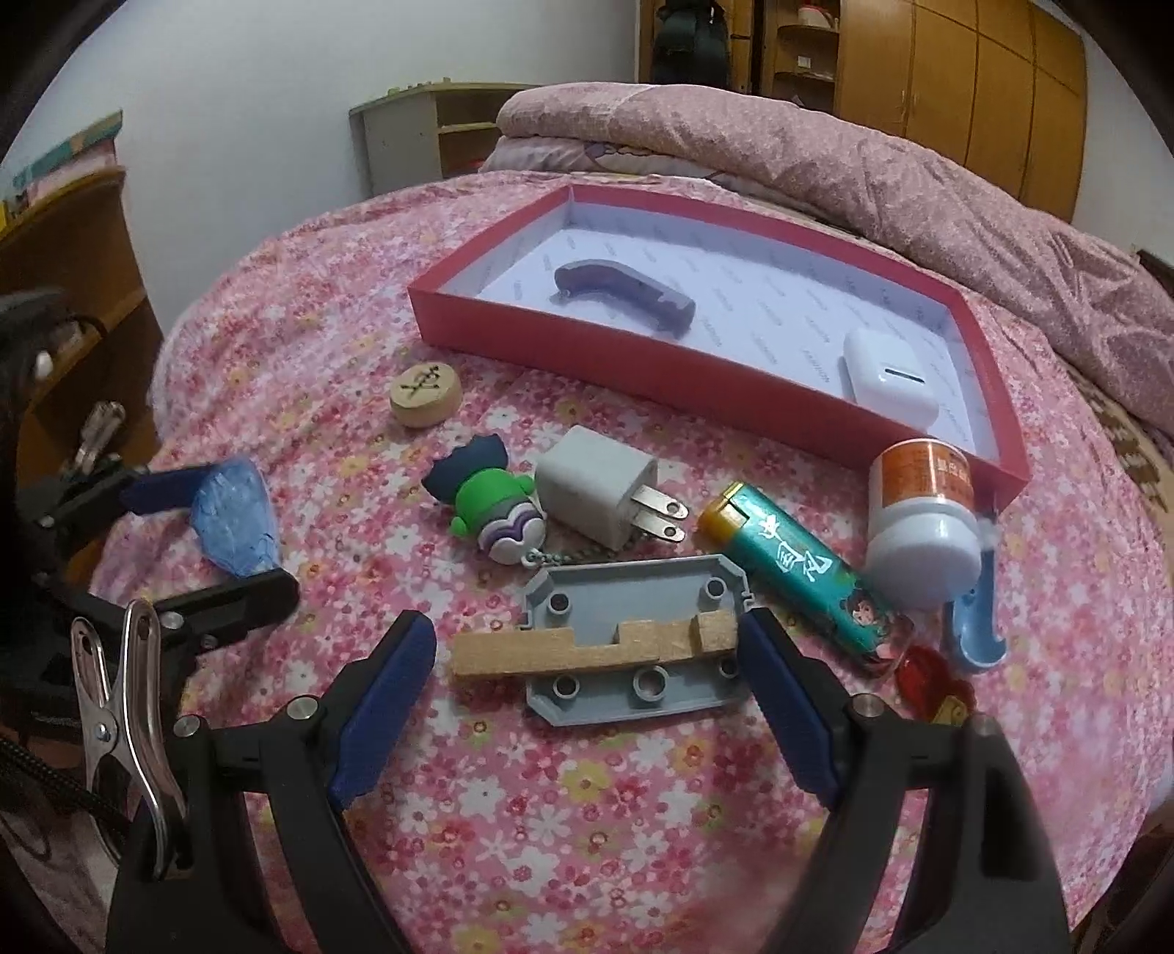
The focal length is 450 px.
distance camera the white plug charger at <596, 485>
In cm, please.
12.6cm
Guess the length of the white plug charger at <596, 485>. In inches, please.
1.9in
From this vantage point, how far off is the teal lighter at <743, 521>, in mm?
133mm
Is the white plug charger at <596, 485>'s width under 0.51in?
no
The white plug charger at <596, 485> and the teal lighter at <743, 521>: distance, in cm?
4.7cm
